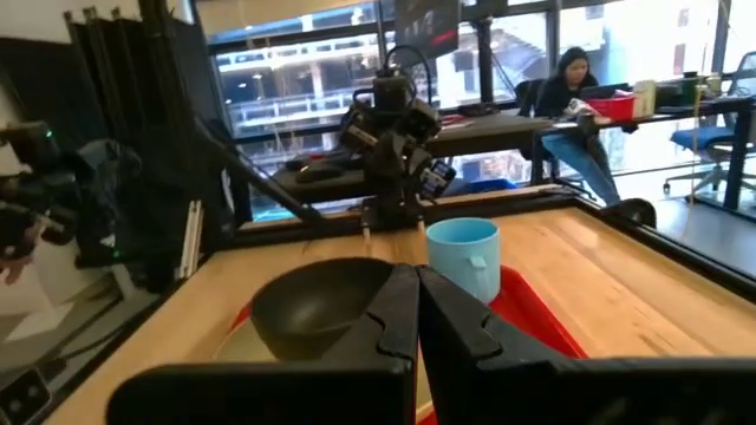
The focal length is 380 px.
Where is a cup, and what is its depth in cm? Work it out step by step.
Pixel: (464, 256)
Opposite edges: (429, 260), (500, 260)
Size in the image = 500 − 429 = 71 px
True size ≈ 7.9 cm
Distance = focal length × true size / size in the image = 380 × 7.9 / 71 = 42.3 cm
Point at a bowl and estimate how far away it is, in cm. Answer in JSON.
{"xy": [314, 303], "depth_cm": 41.1}
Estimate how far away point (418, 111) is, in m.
0.574
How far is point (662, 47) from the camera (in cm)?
333.7
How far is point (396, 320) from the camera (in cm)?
7.2
